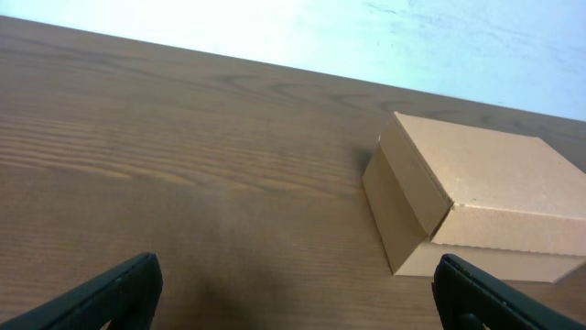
The difference in camera distance, point (232,119) minus point (107,209), is 14.9 cm.
Along the camera's viewing axis, point (186,259) is 24.6 cm out.
Between point (70,109) and point (487,227), the greater distance from the camera belongs to point (70,109).
Measured from the camera, point (311,237) is 29.2 cm away.
In camera coordinates, point (216,88) has a depth of 46.9 cm.
Between point (216,88) and point (107,209), the distance is 26.3 cm.
